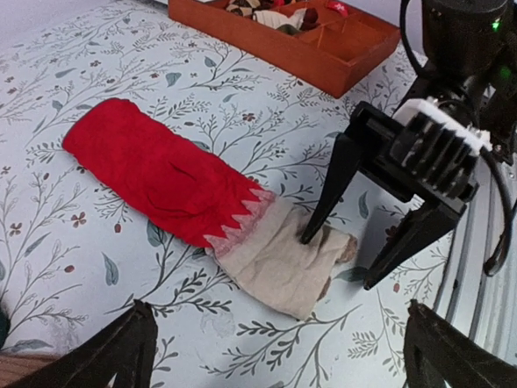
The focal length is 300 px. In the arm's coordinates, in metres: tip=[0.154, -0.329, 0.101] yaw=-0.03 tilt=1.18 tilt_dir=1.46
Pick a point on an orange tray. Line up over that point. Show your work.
Orange tray: at (352, 45)
Where the gripper would land: (250, 355)
Error right in the image ≈ 0.120 m
Error up in the image ≈ 0.390 m
Image right, in the arm's axes = (cos(yaw), sin(yaw)) = (cos(-0.03), sin(-0.03)) = (1.000, -0.030)
Image up, in the arm's axes = (-sin(yaw), cos(yaw)) = (0.030, 1.000)
Move = error right * image right + error up * image up = 0.120 * (1.000, -0.030) + 0.390 * (0.030, 1.000) = (0.132, 0.386) m
New position = tip + move = (0.154, -0.329) + (0.132, 0.386) = (0.286, 0.057) m
Length of the move = sqrt(0.132^2 + 0.386^2) = 0.408 m
Lined up already (within 0.02 m)? 0.408 >= 0.02, so no
